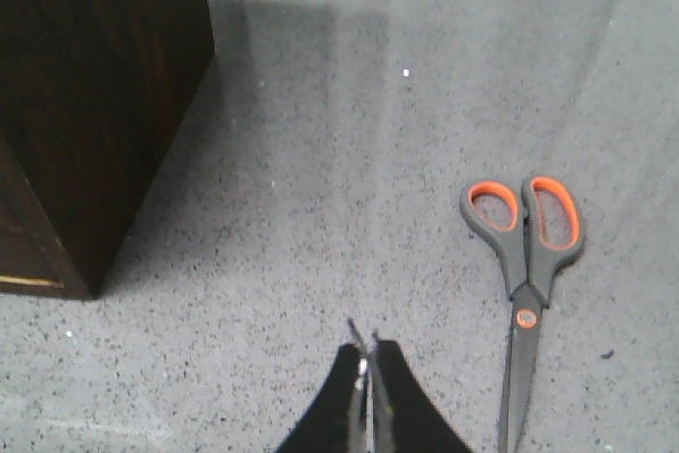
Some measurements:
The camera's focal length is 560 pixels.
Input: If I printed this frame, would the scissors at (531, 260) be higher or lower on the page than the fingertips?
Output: The scissors at (531, 260) is higher in the frame.
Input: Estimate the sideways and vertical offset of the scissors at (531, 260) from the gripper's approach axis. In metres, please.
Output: Move 0.100 m to the right and 0.063 m down.
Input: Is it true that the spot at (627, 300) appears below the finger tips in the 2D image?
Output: No.
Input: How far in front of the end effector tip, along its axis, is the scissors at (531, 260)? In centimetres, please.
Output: Roughly 20.7 cm ahead of the tips.
